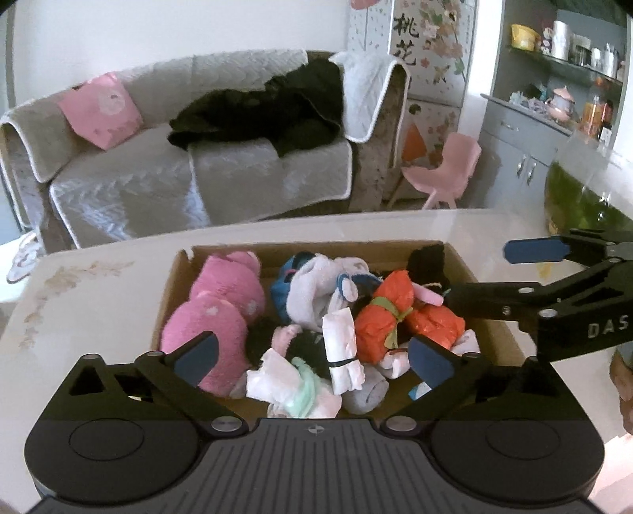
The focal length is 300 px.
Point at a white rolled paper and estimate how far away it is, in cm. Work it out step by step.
Location: (342, 348)
Endpoints: (334, 310), (350, 390)
Apparent size = √((350 − 334)² + (390 − 310)²) = 82 px
True size ≈ 6.1 cm
Distance from the camera = focal length × true size ÷ apparent size = 300 × 6.1 ÷ 82 = 22.3 cm
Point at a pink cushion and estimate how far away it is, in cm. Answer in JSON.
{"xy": [100, 109], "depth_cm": 90.6}
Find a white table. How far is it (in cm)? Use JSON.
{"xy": [98, 301], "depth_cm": 31.0}
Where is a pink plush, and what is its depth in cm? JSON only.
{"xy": [221, 308], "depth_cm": 23.0}
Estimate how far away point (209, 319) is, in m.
0.219
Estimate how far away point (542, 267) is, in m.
0.427
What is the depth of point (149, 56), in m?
1.052
